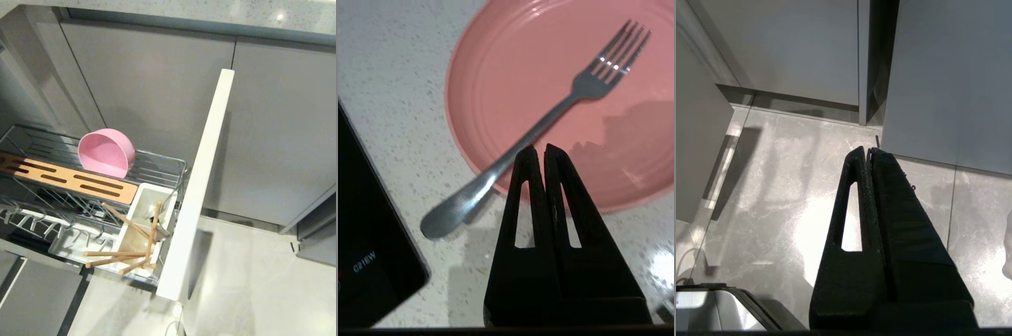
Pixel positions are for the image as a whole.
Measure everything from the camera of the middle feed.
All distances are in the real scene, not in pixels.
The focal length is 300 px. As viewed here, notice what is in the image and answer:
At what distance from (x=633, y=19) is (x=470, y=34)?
12.2 centimetres

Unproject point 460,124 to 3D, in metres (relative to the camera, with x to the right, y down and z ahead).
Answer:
(-0.033, -0.031, 0.219)

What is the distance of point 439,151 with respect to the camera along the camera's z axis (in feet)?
0.793

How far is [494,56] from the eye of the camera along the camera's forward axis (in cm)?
24.2

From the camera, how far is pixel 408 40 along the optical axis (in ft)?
0.924

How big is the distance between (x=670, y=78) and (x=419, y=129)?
192mm

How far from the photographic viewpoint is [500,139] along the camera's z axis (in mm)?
222

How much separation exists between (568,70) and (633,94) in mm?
50

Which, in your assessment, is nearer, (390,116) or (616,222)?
(616,222)

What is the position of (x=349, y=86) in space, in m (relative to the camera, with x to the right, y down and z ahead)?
(-0.147, -0.077, 0.286)

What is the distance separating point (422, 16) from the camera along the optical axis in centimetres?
28.5

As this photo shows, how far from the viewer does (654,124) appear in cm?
19.8

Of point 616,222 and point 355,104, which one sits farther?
point 355,104

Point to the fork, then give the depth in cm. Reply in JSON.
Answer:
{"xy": [535, 128], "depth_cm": 20.9}

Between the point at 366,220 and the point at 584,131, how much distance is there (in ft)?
0.591

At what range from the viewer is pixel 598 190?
0.192 m

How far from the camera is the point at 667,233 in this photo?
0.183 m
